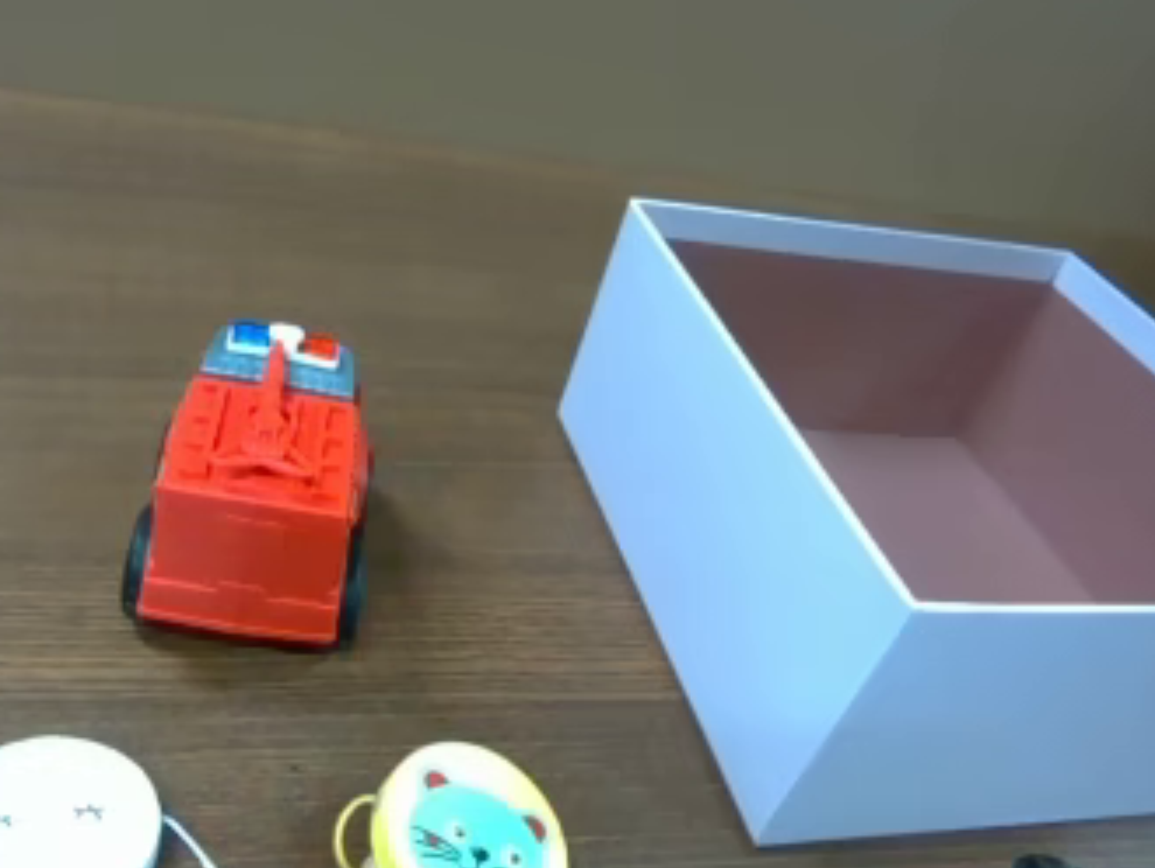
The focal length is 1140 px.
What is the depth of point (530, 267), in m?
0.529
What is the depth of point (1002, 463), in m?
0.468
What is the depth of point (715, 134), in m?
0.648
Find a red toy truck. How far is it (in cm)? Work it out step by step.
Location: (246, 561)
Edge pixels: (236, 636), (283, 328)
Apparent size = sqrt((283 - 236)^2 + (636 - 328)^2) = 312 px
Real size ≈ 8.2 cm
Distance = focal length * real size / apparent size = 1140 * 8.2 / 312 = 30.0 cm
